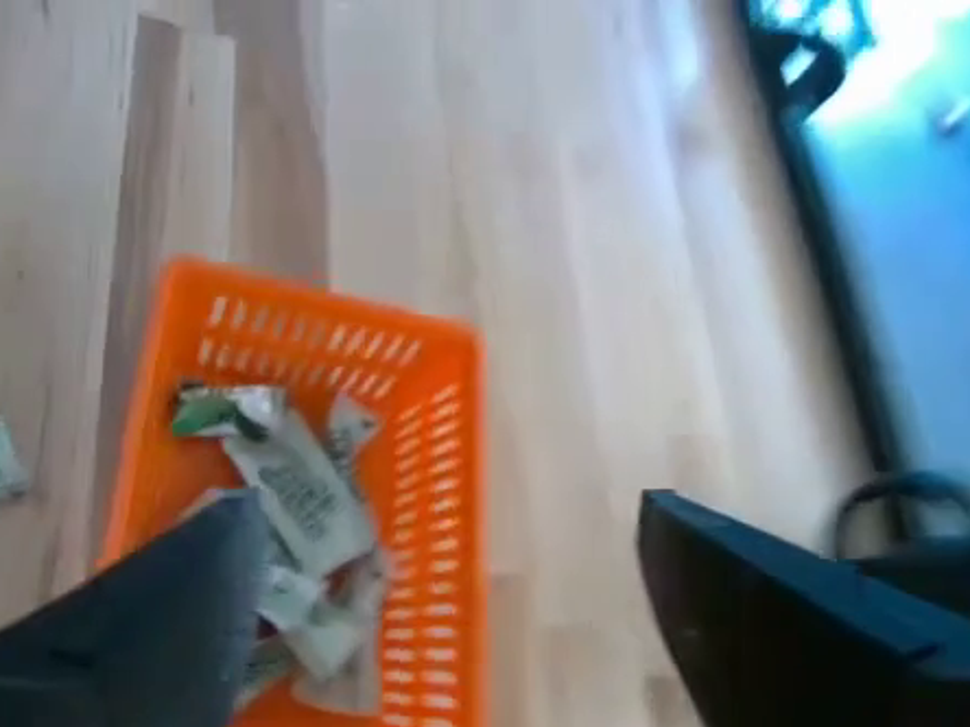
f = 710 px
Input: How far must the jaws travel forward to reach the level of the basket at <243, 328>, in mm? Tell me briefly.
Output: 142 mm from the fingertips.
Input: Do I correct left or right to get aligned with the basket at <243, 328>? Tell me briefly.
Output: My answer: left.
